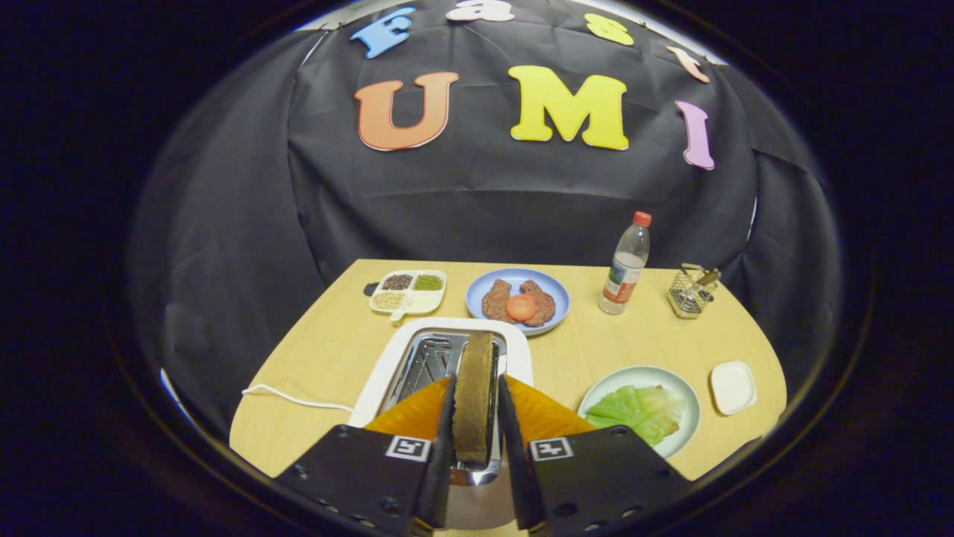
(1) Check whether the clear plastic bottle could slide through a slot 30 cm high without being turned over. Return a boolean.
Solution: True
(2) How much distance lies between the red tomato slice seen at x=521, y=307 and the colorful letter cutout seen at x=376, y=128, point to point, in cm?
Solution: Approx. 70 cm
